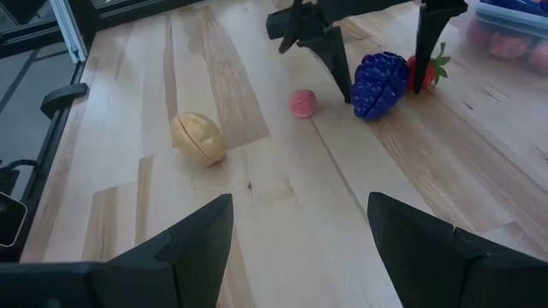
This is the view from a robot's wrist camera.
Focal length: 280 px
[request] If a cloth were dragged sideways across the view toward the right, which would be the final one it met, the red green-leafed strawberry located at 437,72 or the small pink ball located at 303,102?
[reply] The red green-leafed strawberry
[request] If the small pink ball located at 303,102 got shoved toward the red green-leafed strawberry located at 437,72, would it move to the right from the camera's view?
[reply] Yes
